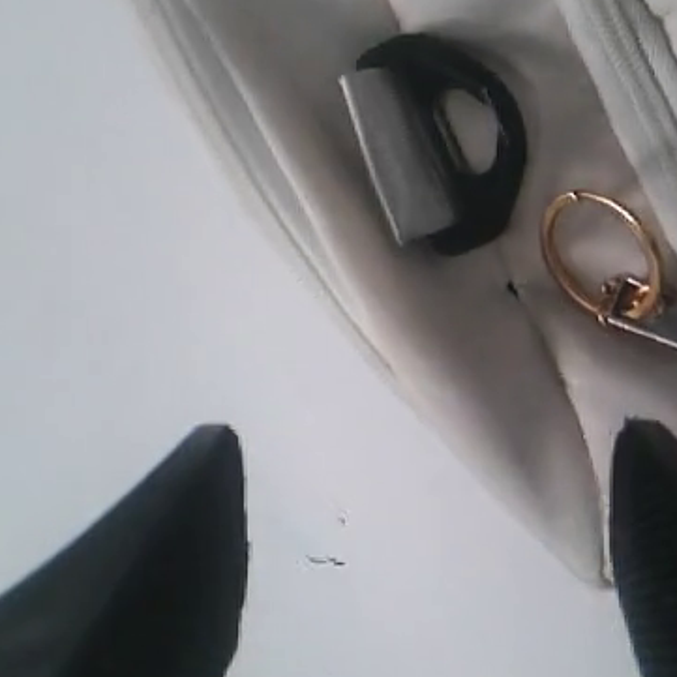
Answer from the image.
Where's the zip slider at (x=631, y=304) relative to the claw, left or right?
right

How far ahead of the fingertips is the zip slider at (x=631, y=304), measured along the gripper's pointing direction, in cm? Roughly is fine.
7 centimetres

